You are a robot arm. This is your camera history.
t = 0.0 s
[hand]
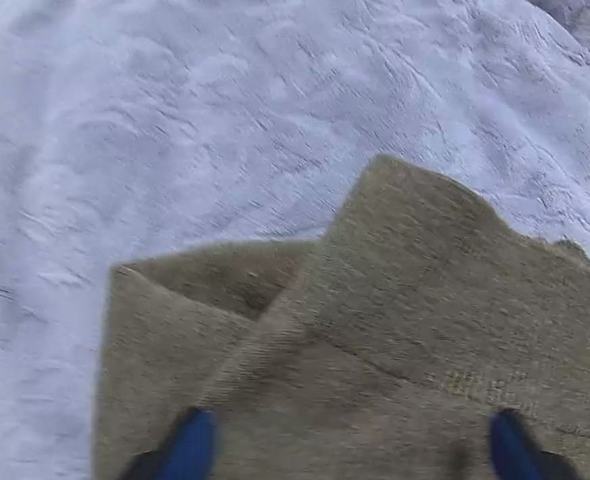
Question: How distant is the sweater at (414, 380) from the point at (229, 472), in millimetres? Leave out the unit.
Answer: 69

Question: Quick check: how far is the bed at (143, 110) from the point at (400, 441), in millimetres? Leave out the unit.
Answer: 187

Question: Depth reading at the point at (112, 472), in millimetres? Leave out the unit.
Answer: 116

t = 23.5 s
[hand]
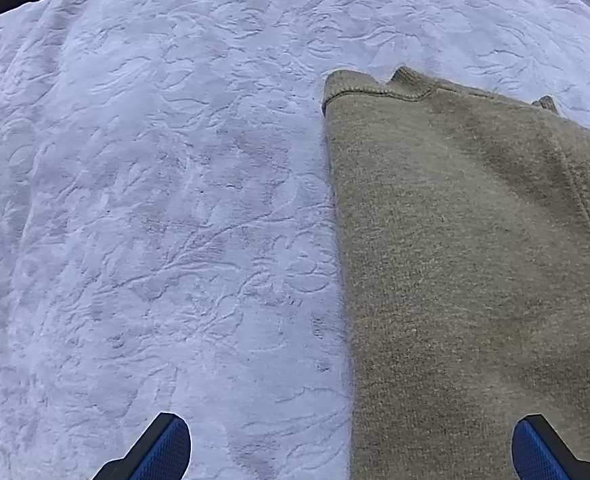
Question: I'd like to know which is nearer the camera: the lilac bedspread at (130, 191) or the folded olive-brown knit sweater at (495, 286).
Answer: folded olive-brown knit sweater

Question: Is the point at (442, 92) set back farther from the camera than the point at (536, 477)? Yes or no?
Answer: yes

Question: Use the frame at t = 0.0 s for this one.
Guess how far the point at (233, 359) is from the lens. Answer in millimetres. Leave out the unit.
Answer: 129

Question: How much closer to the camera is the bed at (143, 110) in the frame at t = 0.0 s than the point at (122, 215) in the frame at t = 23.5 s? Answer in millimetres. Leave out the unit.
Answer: 100

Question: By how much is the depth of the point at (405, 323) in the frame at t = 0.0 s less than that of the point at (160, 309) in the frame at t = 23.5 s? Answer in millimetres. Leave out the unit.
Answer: 125

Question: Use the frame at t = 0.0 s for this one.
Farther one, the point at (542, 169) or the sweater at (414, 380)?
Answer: point at (542, 169)

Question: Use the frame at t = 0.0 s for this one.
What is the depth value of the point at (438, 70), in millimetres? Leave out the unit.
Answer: 223

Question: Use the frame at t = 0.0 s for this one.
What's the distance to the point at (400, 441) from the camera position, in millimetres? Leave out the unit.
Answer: 121

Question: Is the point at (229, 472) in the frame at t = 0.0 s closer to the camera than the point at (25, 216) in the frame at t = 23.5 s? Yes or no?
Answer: yes

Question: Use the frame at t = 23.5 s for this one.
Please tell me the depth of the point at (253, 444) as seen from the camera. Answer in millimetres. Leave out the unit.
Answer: 218

